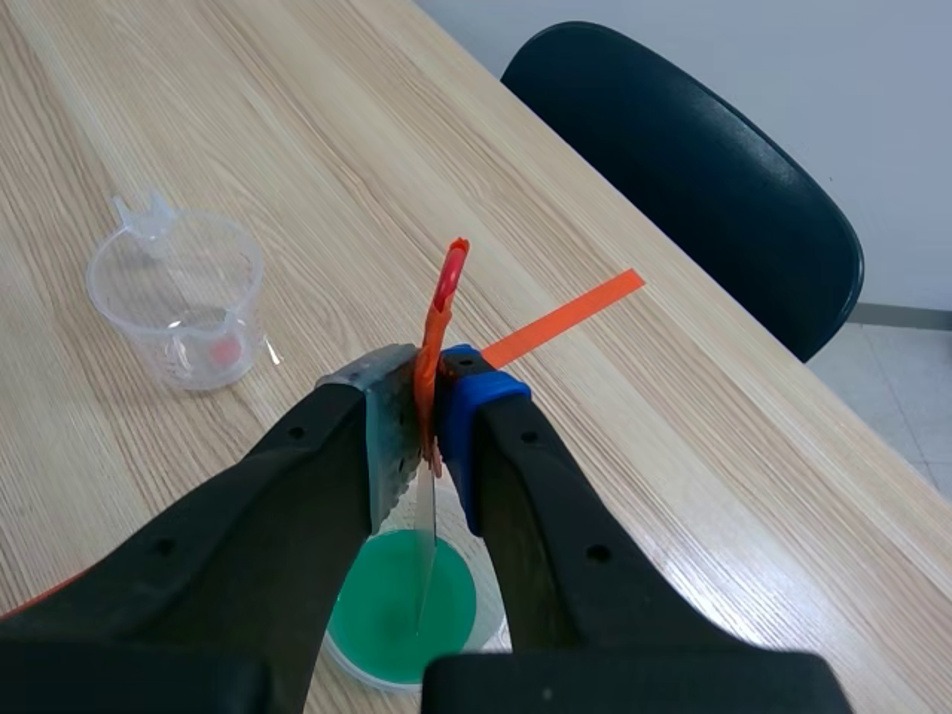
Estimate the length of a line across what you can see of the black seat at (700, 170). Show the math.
Physical size ≈ 41.1 cm
Edges: (548, 29), (851, 310)
Apparent size = sqrt((851 - 548)^2 + (310 - 29)^2) = 413 px
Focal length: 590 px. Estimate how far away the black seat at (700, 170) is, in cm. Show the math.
Depth = focal length * physical size / apparent size = 590 * 41.1 / 413 = 58.7 cm
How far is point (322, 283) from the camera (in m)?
0.453
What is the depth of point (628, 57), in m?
0.585
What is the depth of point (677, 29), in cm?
88.6
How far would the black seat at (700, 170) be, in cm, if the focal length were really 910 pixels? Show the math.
Depth = focal length * physical size / apparent size = 910 * 41.1 / 413 = 90.6 cm
